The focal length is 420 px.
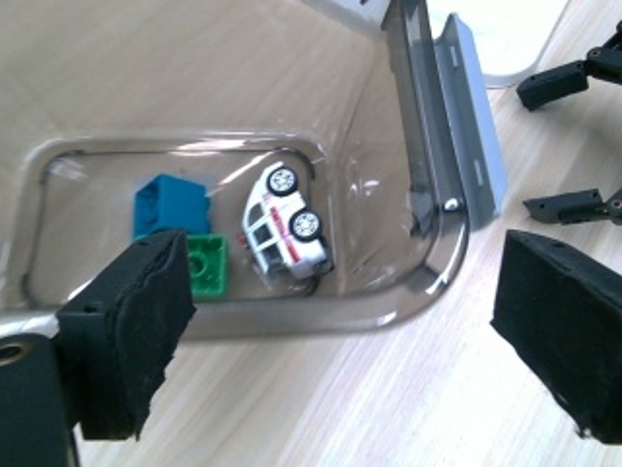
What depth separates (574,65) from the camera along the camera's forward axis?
273 mm

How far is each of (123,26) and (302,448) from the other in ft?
1.021

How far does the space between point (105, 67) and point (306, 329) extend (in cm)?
27.1

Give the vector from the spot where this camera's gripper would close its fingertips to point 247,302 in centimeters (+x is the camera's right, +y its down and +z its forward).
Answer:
(-2.6, 1.2, 0.4)

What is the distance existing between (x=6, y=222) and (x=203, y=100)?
0.473ft

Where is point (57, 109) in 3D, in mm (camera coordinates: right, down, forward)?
(-169, -82, 278)

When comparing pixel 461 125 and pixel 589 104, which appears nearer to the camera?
pixel 461 125

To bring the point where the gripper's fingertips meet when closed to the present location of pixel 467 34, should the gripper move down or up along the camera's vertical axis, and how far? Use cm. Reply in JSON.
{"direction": "up", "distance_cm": 8.9}

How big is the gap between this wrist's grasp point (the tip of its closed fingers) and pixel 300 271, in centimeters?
10.3

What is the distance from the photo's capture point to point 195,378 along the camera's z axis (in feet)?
0.751

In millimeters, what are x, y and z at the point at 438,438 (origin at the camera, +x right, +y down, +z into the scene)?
(69, 111, 227)

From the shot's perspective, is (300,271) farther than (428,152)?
Yes

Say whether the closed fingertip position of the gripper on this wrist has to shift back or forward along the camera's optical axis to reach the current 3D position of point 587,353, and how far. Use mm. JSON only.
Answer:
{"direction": "back", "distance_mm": 42}

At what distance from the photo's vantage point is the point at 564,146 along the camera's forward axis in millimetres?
298

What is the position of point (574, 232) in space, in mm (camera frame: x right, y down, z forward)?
(171, -1, 275)

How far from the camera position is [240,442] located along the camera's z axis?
0.721 ft

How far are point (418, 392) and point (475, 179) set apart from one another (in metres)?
0.134

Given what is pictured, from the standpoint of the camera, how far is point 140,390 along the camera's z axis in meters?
0.072

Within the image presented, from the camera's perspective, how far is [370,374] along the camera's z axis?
23.6cm

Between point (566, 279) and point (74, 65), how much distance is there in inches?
12.95

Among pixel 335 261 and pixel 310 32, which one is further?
pixel 310 32

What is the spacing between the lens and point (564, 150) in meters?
0.297

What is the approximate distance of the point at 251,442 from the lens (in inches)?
8.67

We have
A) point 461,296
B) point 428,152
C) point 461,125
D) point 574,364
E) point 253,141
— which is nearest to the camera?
point 574,364

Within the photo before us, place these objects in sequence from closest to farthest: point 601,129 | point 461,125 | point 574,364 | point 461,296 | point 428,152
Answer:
point 574,364 < point 428,152 < point 461,125 < point 461,296 < point 601,129

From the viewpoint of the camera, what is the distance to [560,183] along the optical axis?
0.941 feet

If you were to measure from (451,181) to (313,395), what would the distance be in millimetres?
148
